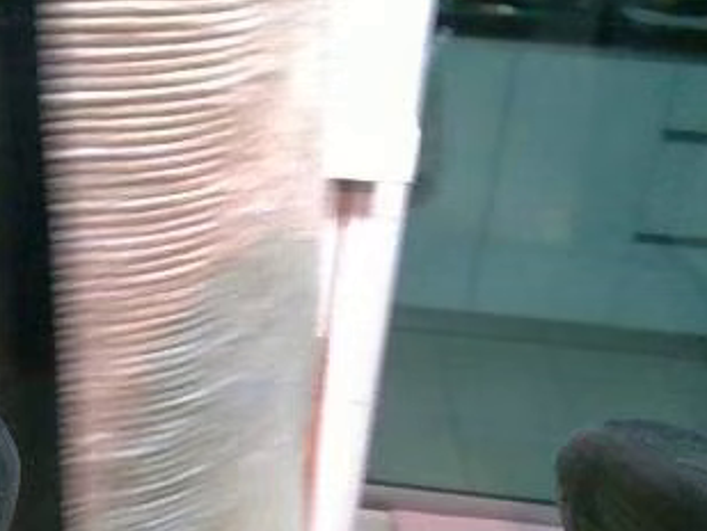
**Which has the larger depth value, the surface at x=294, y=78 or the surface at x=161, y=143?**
The surface at x=294, y=78.

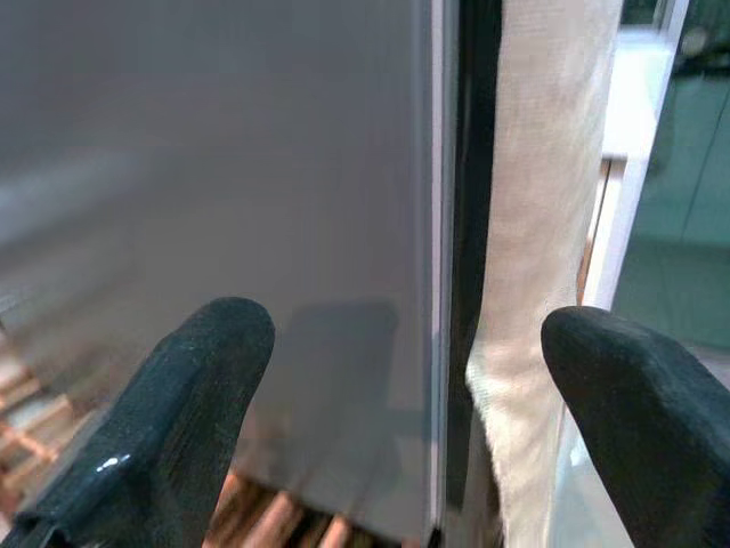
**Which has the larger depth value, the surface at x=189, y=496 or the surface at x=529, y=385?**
The surface at x=529, y=385.

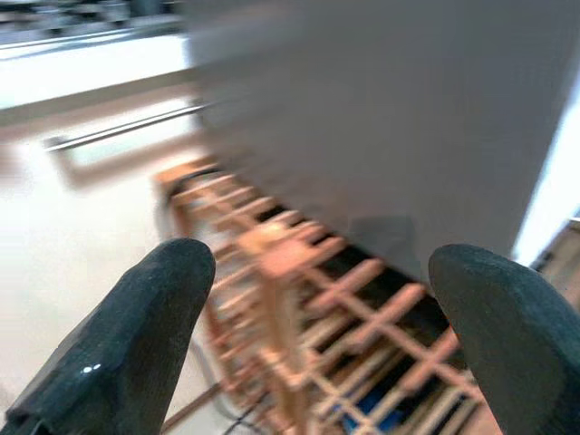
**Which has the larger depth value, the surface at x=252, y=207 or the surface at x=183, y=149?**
The surface at x=183, y=149.

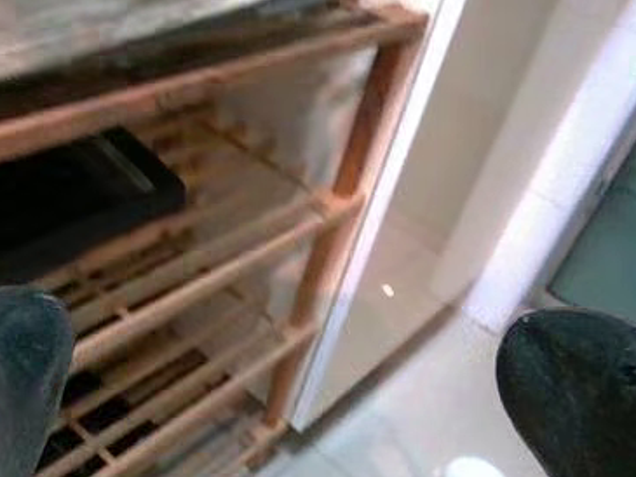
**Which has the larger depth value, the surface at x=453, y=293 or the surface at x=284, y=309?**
The surface at x=453, y=293.

